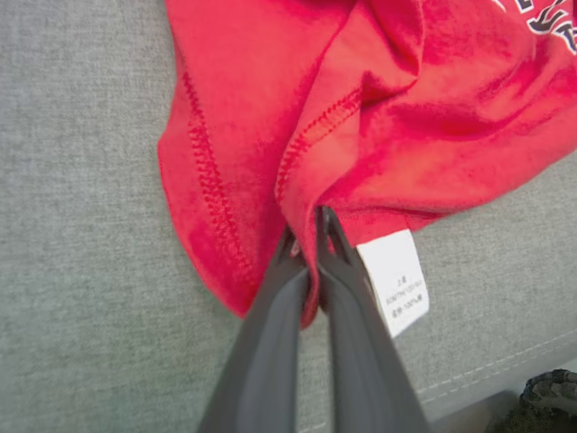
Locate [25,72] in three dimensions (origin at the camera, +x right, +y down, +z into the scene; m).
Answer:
(-0.091, -0.050, 0.109)

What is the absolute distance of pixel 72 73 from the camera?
0.370 feet

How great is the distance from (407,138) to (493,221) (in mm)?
58

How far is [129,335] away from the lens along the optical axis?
0.334 feet

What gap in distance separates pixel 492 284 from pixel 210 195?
13.0cm

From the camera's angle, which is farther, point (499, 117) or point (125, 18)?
point (499, 117)

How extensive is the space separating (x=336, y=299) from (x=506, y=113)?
0.469ft

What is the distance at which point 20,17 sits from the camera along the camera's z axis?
0.113 metres

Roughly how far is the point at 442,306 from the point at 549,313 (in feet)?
0.234

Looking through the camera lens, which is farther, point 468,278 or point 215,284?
point 468,278

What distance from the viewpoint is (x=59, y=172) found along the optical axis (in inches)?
4.10

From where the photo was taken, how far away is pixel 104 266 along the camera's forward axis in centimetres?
10.3

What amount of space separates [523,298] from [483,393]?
48 millimetres

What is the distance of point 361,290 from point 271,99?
0.090 m

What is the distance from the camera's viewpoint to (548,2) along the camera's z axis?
19.9cm

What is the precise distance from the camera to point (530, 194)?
0.160 m

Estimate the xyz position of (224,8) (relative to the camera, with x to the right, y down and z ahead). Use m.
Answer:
(-0.028, -0.090, 0.134)

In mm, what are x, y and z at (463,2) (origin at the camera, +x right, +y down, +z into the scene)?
(87, -107, 150)

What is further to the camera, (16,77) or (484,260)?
(484,260)

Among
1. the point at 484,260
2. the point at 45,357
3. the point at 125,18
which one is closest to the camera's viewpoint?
the point at 45,357

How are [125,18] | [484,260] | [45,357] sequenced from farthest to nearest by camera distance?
1. [484,260]
2. [125,18]
3. [45,357]

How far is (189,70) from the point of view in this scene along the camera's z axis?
122 millimetres

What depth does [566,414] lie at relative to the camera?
1.268ft
